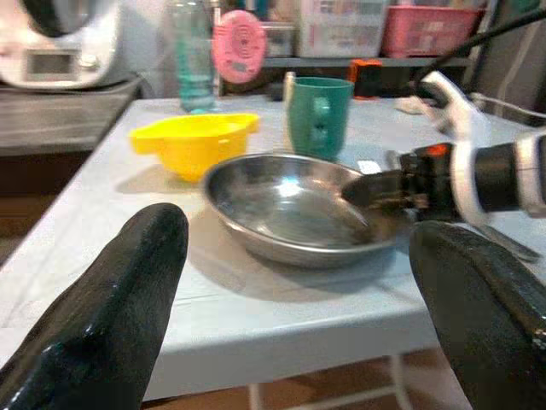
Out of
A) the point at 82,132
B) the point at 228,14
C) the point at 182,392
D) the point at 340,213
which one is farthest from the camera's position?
the point at 228,14

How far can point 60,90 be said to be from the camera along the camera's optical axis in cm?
81.6

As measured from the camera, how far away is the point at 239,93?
0.851 metres

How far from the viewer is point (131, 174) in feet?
1.266

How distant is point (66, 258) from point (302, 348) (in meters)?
0.174

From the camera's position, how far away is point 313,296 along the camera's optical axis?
214 mm

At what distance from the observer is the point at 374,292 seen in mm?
218

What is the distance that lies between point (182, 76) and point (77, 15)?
424 millimetres

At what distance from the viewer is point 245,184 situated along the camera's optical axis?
0.327 metres

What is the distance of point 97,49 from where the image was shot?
832mm

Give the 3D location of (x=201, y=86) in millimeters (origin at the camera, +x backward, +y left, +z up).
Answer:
(-655, 141, 220)

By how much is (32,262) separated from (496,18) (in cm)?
111.6

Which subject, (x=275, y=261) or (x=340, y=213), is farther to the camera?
(x=340, y=213)

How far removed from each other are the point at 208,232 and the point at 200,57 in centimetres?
47.2

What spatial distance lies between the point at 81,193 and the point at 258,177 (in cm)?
17.6

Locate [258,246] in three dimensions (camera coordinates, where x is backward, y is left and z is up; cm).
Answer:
(-23.4, 1.2, -2.9)

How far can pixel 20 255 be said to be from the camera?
24.5cm

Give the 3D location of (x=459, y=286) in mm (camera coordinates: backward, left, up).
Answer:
(-77, -41, -18)

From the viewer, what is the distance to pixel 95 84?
82.7 centimetres

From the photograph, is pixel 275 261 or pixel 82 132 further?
pixel 82 132

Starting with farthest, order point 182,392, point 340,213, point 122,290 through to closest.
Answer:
point 340,213
point 182,392
point 122,290

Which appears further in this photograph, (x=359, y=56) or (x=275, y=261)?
(x=359, y=56)

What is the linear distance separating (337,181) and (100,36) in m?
0.804
